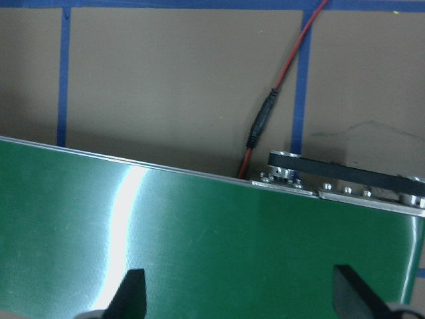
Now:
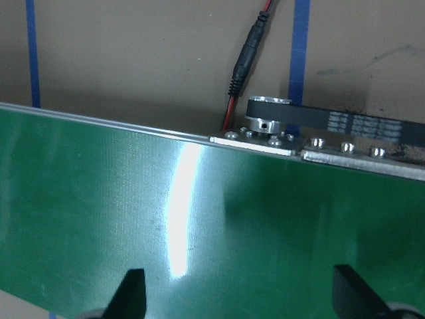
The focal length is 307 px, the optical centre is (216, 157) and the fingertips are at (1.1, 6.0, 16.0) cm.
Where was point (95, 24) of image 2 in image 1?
[128, 82]
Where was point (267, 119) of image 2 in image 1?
[284, 168]
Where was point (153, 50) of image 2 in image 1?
[181, 108]
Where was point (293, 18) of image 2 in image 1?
[295, 95]
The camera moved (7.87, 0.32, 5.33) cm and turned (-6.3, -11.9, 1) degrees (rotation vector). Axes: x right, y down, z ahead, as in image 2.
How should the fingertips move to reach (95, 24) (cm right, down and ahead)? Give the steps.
Same point in image 1: (128, 82)
Lens distortion: small
Corrected for the turn = (128, 82) rotated by (6.3, 11.9, -1) degrees = (191, 50)
Parallax in x = 191 - 95 = 96 px
Pixels from centre = 191 - 216 = -25 px
Depth = (focal length * move right - pixels from centre * move ahead) / parallax = (307 * 7.87 - (-25) * 5.33) / 96 = (2416.09 - (-133.25)) / 96 = 2549.34 / 96 = 26.6 cm
Right of the camera = (x - centre x) * depth / focal length = (95 - 216) * 26.6 / 307 = -10.5 cm
Down from the camera = (y - centre y) * depth / focal length = (24 - 157) * 26.6 / 307 = -11.5 cm
From the fingertips = (right, down, depth) - fingertips = (-10.5, -11.5, 26.6) - (1.1, 6.0, 16.0) = (-11.6, -17.5, 10.6) cm
Between the fingers? no
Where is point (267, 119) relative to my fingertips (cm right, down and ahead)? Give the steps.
Same point in image 1: (284, 168)
Lens distortion: small
Corrected for the turn = (284, 168) rotated by (6.3, 11.9, -1) degrees = (355, 132)
Parallax in x = 355 - 267 = 88 px
Pixels from centre = 355 - 216 = 139 px
Depth = (focal length * move right - pixels from centre * move ahead) / parallax = (307 * 7.87 - 139 * 5.33) / 88 = (2416.09 - 740.87) / 88 = 1675.22 / 88 = 19.0 cm
Right of the camera = (x - centre x) * depth / focal length = (267 - 216) * 19.0 / 307 = 3.2 cm
Down from the camera = (y - centre y) * depth / focal length = (119 - 157) * 19.0 / 307 = -2.4 cm
From the fingertips = (right, down, depth) - fingertips = (3.2, -2.4, 19.0) - (1.1, 6.0, 16.0) = (2.1, -8.4, 3.0) cm
Between the fingers? no
